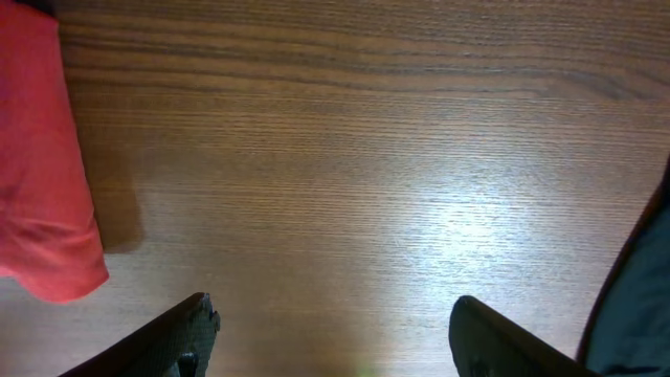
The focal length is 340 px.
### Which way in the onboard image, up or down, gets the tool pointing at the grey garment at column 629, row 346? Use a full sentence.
In the camera picture, the vertical way to aim at the grey garment at column 629, row 346 is down.

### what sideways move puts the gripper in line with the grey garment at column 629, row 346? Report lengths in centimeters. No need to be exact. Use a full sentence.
Taken left-right from the claw, the grey garment at column 629, row 346 is located 25 centimeters to the right.

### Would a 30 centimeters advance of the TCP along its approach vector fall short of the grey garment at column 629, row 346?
no

